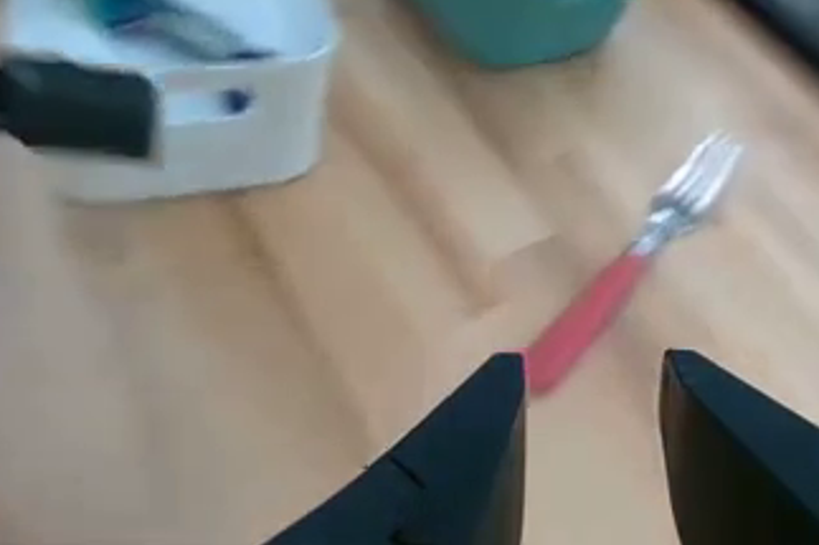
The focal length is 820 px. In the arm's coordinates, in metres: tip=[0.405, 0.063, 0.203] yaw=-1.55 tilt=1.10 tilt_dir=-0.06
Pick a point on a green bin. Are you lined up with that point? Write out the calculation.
Green bin: at (526, 6)
Spot straight below the gripper: below the image
Error right in the image ≈ 0.016 m
Error up in the image ≈ 0.348 m
Image right, in the arm's axes = (cos(yaw), sin(yaw)) = (cos(-1.55), sin(-1.55)) = (0.021, -1.000)
Image up, in the arm's axes = (-sin(yaw), cos(yaw)) = (1.000, 0.021)
Move = error right × image right + error up × image up = 0.016 × (0.021, -1.000) + 0.348 × (1.000, 0.021) = (0.348, -0.009) m
Target = tip + move = (0.405, 0.063) + (0.348, -0.009) = (0.753, 0.054) m
Distance to move = √(0.348² + (-0.009)²) = 0.348 m
Lined up (within 0.02 m)? 0.348 ≥ 0.02, so no
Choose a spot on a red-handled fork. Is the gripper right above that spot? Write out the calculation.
Red-handled fork: at (690, 193)
Spot straight below the gripper: below the image
Error right in the image ≈ 0.118 m
Error up in the image ≈ 0.268 m
Image right, in the arm's axes = (cos(yaw), sin(yaw)) = (cos(-1.55), sin(-1.55)) = (0.021, -1.000)
Image up, in the arm's axes = (-sin(yaw), cos(yaw)) = (1.000, 0.021)
Move = error right × image right + error up × image up = 0.118 × (0.021, -1.000) + 0.268 × (1.000, 0.021) = (0.270, -0.112) m
Target = tip + move = (0.405, 0.063) + (0.270, -0.112) = (0.675, -0.049) m
Distance to move = √(0.270² + (-0.112)²) = 0.292 m
Lined up (within 0.02 m)? 0.292 ≥ 0.02, so no
